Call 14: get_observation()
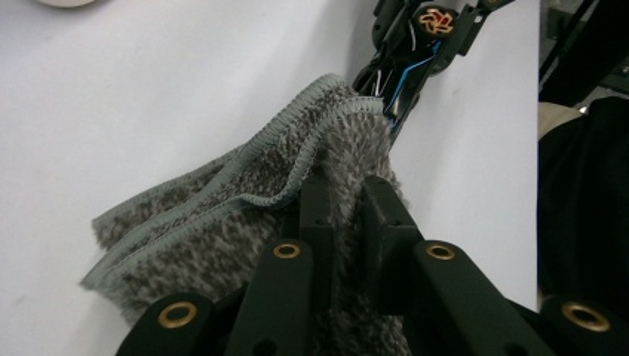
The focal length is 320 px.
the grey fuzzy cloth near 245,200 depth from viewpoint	12.8 centimetres.
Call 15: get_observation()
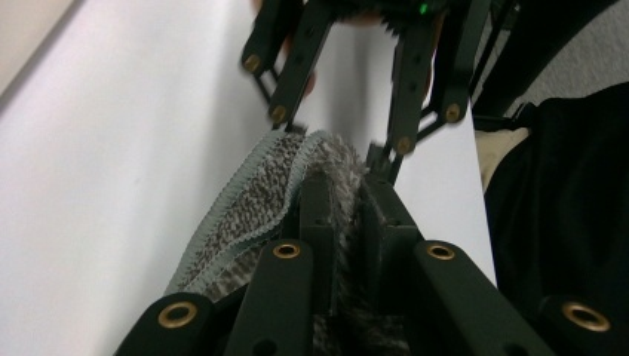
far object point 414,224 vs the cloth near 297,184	The cloth near 297,184.
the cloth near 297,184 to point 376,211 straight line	2.7 centimetres.
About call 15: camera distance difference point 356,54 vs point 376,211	14.3 centimetres.
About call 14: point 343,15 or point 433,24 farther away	Point 343,15.
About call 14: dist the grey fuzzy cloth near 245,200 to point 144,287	5.8 centimetres.
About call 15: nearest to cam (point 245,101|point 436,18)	Point 436,18.
